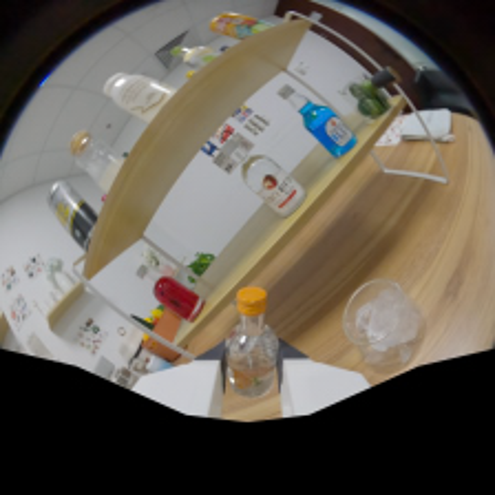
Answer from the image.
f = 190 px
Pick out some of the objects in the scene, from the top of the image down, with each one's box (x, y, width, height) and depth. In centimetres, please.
- blue bottle: [278, 86, 80, 71]; 15.4 cm
- white bottle: [241, 155, 64, 62]; 17.4 cm
- red bottle: [155, 276, 51, 47]; 22.3 cm
- clear glass with ice: [343, 278, 81, 89]; 13.5 cm
- orange box: [141, 309, 40, 53]; 66.6 cm

